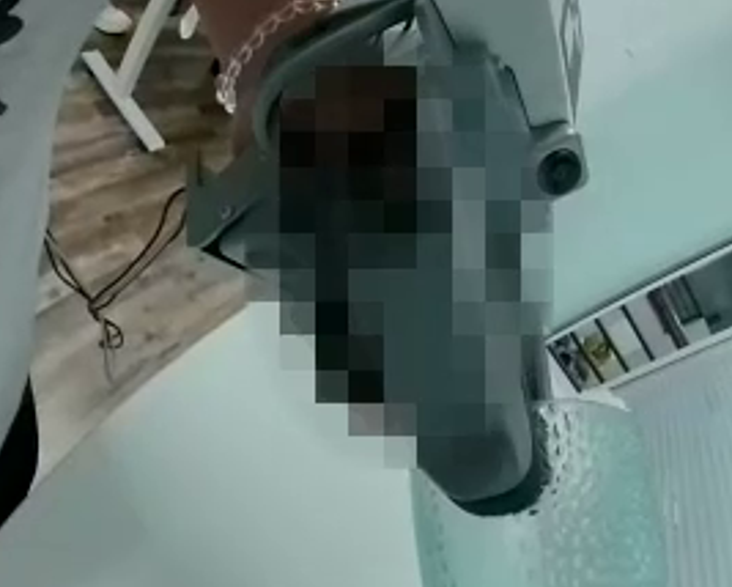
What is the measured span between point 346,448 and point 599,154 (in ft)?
5.657

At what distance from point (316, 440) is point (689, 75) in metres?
1.907

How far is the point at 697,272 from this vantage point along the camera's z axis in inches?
58.80

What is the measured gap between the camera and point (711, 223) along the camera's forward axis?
4.661ft

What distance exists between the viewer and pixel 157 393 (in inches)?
17.00

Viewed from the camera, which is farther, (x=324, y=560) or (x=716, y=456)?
(x=716, y=456)

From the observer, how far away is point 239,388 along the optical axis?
48.8 centimetres

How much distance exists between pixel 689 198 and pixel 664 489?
1.459m

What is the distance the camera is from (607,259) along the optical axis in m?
1.738

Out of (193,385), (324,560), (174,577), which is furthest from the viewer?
(193,385)

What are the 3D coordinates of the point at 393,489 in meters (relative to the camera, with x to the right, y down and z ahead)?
(0.023, 0.246, 0.499)

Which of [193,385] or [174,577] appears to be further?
[193,385]

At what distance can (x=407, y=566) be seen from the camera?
43.7cm

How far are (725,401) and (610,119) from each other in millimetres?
1400

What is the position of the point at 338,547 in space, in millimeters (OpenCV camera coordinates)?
(-48, 271, 418)

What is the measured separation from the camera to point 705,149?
54.07 inches

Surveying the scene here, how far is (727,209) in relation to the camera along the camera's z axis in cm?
136.7

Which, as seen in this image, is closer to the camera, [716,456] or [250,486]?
[250,486]

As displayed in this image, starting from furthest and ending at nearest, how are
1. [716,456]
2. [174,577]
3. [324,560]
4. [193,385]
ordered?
1. [716,456]
2. [193,385]
3. [324,560]
4. [174,577]

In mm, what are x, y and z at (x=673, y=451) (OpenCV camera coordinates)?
(602, 293, 624)

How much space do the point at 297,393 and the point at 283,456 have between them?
3.30 inches

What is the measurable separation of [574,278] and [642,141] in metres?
0.704

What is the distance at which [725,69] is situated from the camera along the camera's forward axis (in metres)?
1.256
